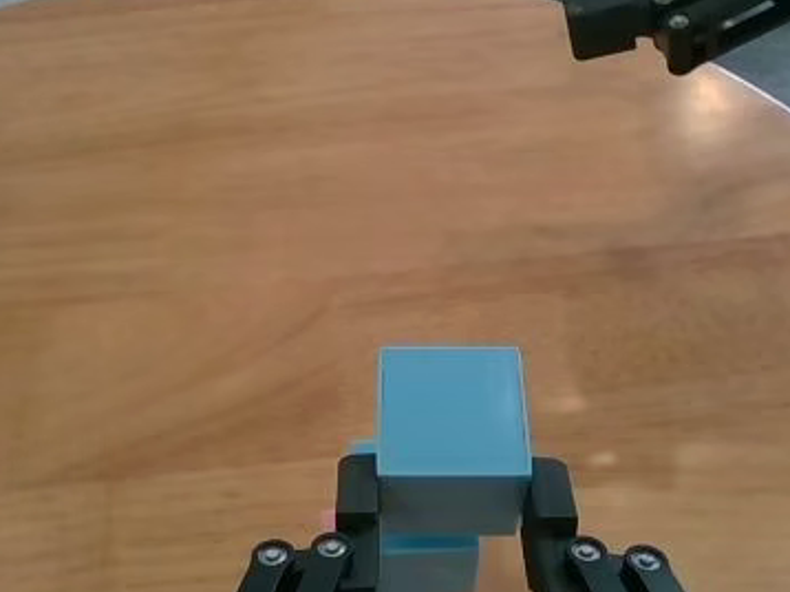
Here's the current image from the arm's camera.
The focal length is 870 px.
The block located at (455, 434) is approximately 30 millimeters in width.
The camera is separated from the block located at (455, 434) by 172 millimeters.
